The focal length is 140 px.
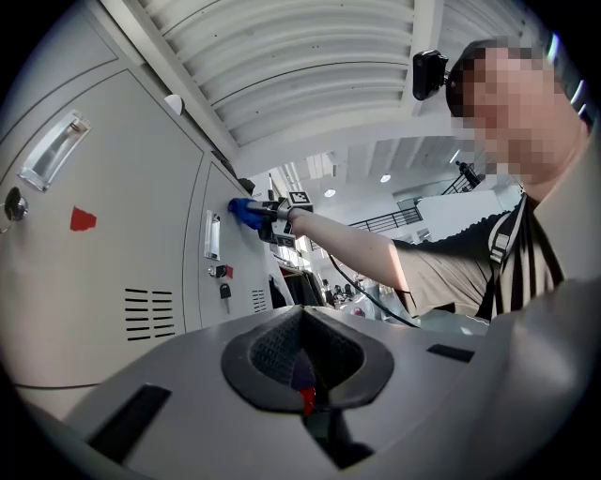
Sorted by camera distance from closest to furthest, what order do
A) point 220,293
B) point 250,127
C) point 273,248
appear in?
point 220,293 → point 250,127 → point 273,248

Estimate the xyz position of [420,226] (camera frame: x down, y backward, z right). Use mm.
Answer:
(-534, -5047, 5211)

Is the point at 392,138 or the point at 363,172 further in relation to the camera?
the point at 363,172

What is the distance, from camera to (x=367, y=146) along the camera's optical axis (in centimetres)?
392.7

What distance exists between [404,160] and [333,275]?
541.8 centimetres

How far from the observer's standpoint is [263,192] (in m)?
2.01

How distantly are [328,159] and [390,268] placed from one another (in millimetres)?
4646

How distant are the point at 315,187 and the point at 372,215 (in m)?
2.74

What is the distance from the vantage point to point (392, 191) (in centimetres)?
551.1

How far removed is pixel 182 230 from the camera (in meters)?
0.20

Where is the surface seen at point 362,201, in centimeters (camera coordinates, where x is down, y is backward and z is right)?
(-165.5, -581.2, 272.5)

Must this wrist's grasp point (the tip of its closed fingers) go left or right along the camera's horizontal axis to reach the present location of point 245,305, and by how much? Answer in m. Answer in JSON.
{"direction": "left", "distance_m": 0.140}

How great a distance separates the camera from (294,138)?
3.650 feet

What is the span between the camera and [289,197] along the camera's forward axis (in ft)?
1.26

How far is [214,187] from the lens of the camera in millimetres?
309

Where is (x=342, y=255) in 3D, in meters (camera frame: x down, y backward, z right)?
(0.040, -0.324, 0.100)

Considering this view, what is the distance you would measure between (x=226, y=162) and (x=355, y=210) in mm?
6098

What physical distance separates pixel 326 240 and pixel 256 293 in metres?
0.25

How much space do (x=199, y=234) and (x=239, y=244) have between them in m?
0.14

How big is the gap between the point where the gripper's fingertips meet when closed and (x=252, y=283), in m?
0.31

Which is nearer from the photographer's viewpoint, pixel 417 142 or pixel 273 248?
pixel 273 248

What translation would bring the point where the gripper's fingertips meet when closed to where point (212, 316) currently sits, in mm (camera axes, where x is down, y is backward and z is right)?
(84, -98, -161)

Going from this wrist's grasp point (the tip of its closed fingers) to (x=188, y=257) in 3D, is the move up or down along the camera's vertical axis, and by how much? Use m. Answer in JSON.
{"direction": "up", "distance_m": 0.022}

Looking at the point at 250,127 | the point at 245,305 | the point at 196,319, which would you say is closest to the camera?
the point at 196,319

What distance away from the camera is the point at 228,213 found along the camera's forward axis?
35.2 cm

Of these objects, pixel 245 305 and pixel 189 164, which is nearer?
pixel 189 164

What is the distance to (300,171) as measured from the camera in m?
4.24
